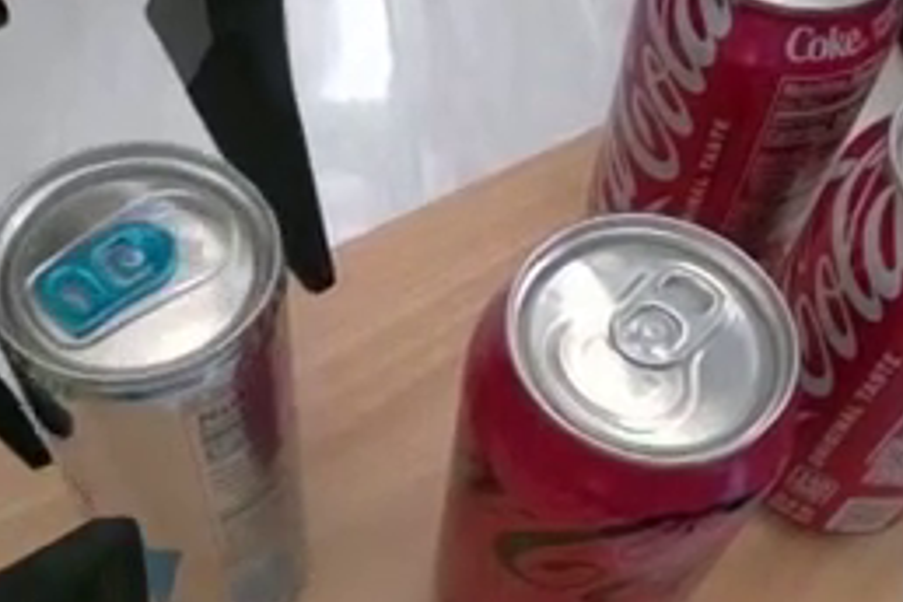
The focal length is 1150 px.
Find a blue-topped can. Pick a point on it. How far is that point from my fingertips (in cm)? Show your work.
Where the fingertips would meet: pixel (530, 586), depth ≈ 10.9 cm
Blue-topped can: pixel (134, 271), depth ≈ 19.7 cm
Ahead = object depth - fingertip depth = 19.7 - 10.9 = 8.8 cm
Right of the fingertips ≈ -5.9 cm
Down from the fingertips ≈ -3.9 cm
Straight-line distance = √(ahead² + right² + down²) = √(8.8² + (-5.9)² + (-3.9)²) = 11.3 cm
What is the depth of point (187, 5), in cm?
21.4
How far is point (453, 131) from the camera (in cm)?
46.1
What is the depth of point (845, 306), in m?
0.25
